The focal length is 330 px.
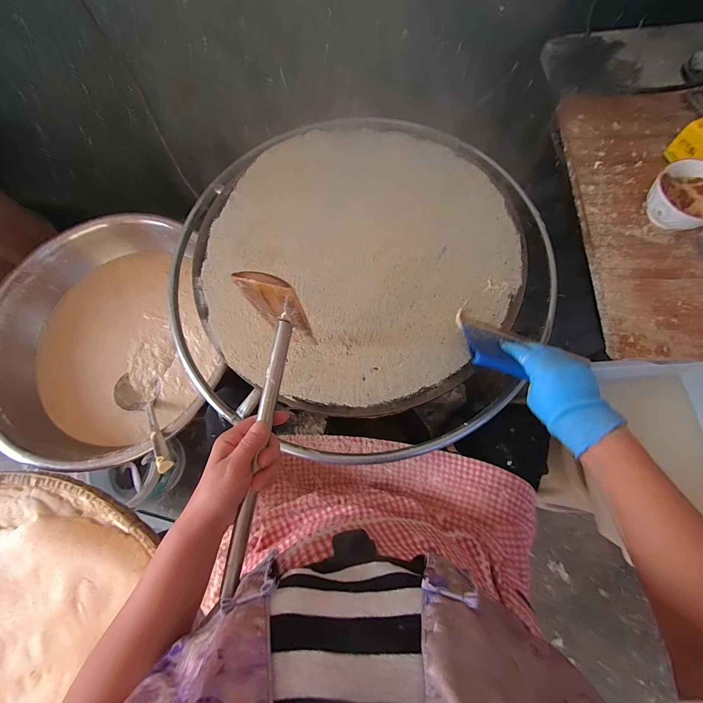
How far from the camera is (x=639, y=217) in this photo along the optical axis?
599mm

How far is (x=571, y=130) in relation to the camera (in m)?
0.663

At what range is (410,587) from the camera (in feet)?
0.875

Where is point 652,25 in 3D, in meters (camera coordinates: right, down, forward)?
(0.741, -0.803, 0.807)

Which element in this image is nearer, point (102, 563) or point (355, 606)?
point (355, 606)

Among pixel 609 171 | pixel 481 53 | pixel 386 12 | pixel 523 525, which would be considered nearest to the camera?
pixel 523 525

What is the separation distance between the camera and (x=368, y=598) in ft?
0.853

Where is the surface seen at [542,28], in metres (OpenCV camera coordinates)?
(0.470, -0.795, 0.807)

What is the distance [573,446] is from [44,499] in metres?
0.937

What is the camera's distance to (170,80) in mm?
806

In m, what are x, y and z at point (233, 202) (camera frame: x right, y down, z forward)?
(-0.225, -0.285, 0.625)

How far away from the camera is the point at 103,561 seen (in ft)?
1.982

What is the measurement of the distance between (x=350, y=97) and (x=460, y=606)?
3.628ft

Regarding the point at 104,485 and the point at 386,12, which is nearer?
the point at 386,12

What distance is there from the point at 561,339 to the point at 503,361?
34.86 inches

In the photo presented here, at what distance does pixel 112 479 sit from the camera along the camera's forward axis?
98.6cm

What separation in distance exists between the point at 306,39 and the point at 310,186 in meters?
0.432

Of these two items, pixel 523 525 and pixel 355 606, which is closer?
pixel 355 606

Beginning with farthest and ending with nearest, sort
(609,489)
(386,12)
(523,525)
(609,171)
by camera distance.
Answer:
(386,12)
(609,171)
(523,525)
(609,489)

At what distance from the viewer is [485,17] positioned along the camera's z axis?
797mm

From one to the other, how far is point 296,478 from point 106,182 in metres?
1.210

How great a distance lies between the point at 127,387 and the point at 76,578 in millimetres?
395

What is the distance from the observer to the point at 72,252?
0.824 meters
